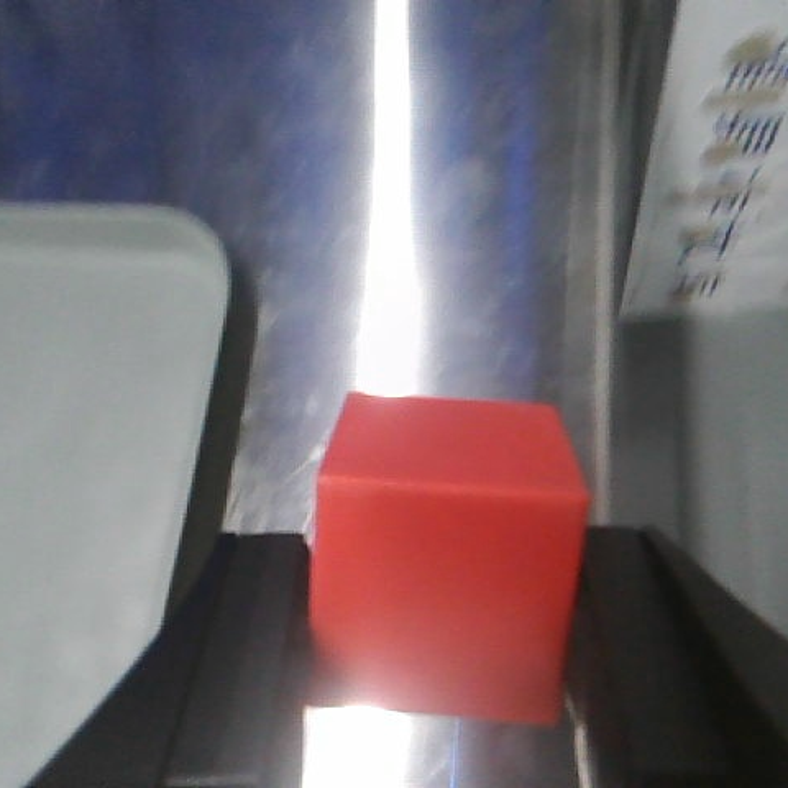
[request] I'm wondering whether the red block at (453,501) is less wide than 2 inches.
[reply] yep
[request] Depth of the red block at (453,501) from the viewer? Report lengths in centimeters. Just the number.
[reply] 9.6
